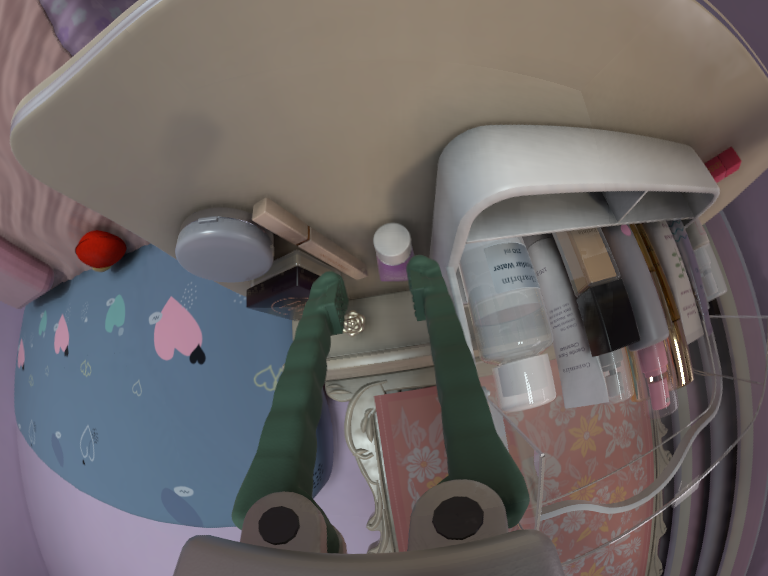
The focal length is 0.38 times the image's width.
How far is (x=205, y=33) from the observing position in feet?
0.220

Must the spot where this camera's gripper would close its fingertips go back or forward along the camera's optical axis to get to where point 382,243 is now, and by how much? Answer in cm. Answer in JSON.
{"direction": "forward", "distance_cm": 3.8}

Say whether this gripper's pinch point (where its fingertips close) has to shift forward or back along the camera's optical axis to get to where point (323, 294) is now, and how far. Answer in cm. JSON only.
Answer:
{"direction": "back", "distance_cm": 2.2}

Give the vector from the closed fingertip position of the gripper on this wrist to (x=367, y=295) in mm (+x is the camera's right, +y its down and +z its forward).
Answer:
(-16, 11, 185)

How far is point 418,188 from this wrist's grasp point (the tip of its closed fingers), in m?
0.070

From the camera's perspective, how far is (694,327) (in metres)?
0.137

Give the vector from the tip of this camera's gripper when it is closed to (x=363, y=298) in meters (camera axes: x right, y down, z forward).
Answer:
(-0.021, 0.015, 0.182)

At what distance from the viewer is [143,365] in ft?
1.715

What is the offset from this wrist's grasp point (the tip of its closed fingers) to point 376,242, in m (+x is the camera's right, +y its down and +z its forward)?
(-0.001, -0.031, 0.039)

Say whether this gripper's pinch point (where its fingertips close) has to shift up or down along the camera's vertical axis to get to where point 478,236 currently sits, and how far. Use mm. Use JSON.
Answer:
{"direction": "up", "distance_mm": 28}

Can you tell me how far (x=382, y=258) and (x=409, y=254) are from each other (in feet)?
0.071

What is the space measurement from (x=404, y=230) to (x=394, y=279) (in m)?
0.089

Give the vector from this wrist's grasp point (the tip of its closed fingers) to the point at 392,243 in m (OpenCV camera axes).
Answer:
(0.010, -0.030, 0.037)

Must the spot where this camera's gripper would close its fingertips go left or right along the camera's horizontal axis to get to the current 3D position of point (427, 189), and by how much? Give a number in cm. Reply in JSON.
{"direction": "right", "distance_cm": 3.4}

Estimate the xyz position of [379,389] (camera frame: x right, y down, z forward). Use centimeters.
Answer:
(-0.7, 15.1, 41.5)

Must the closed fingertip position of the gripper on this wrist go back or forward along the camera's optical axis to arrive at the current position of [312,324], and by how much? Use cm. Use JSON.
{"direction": "back", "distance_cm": 4.9}

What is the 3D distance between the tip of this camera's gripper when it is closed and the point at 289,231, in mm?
71

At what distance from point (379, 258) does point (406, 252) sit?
2.5 centimetres

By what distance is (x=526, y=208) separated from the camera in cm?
16.8

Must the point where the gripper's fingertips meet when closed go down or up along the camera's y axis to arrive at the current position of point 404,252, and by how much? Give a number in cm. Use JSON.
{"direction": "up", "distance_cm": 2.3}
